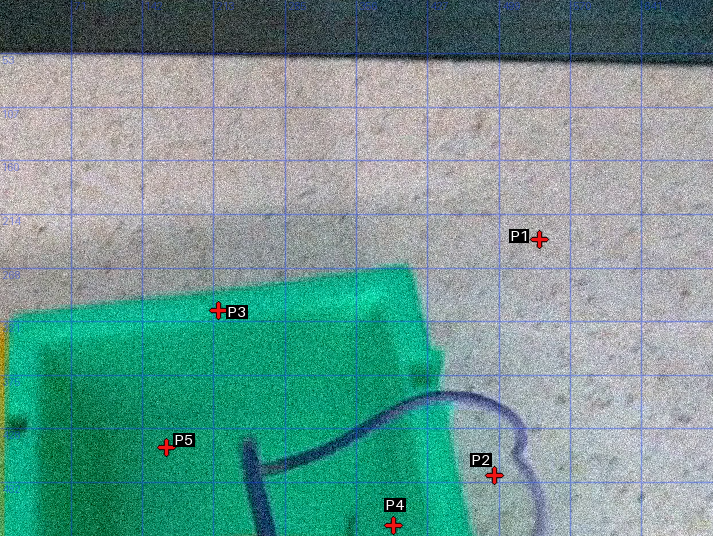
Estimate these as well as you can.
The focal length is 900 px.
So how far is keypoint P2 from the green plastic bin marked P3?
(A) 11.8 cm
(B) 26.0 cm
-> A
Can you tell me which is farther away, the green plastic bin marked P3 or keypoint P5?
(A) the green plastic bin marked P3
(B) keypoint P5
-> B
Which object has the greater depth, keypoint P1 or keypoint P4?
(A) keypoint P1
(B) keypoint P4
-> A
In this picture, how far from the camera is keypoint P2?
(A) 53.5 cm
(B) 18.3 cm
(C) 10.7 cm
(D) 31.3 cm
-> D
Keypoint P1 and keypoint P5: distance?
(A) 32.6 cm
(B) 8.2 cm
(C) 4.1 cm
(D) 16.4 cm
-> D
